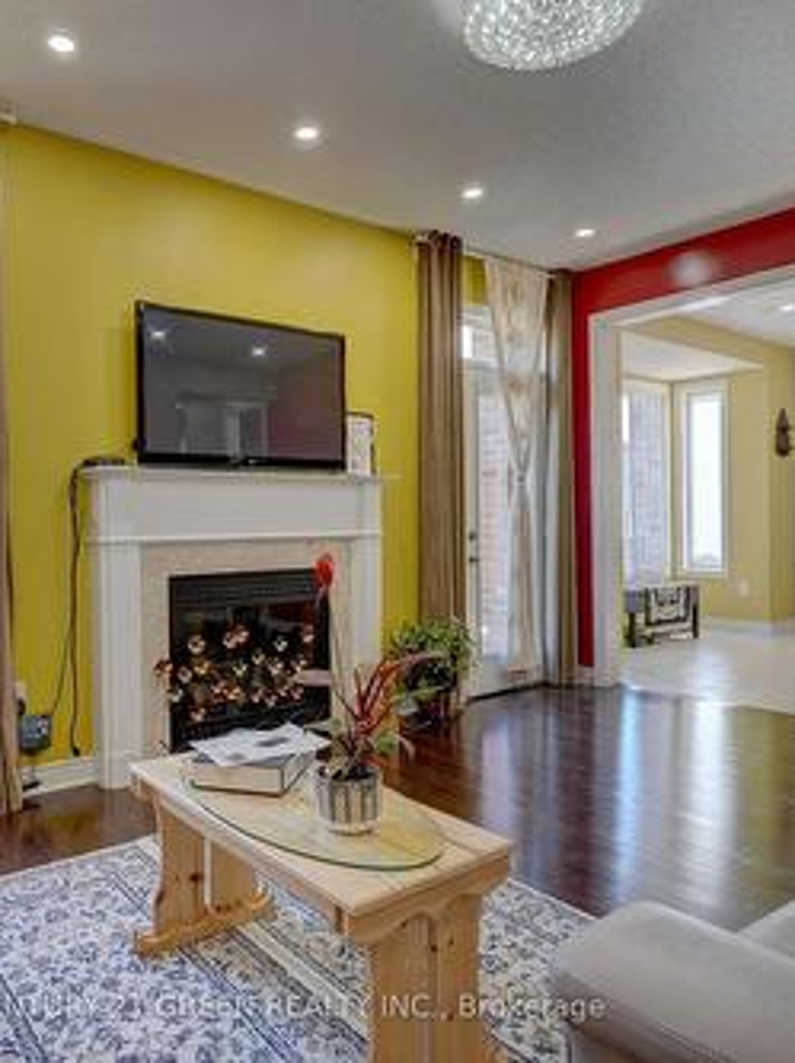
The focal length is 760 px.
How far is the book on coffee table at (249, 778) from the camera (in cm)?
190.1
